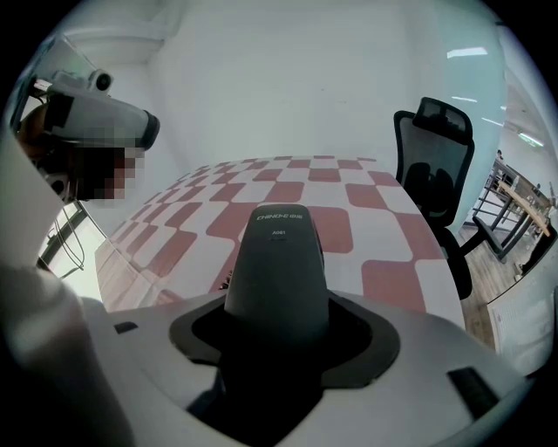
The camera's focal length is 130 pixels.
1. closest to cam between the surface at (249, 146) and the telephone at (279, 263)?
telephone at (279, 263)
2. The surface at (200, 140) and the surface at (303, 200): which of them is farther from the lens?
surface at (200, 140)
3. How far off is the surface at (341, 299) from whoever took this picture in inches? Leave out the unit.
2.9
4. How far away does the surface at (267, 244) sit from the point where this was shot in inches? Leave out the unit.
3.7
5. From the camera's point of view, is the surface at (234, 260) or the surface at (236, 196) farther away?
surface at (236, 196)
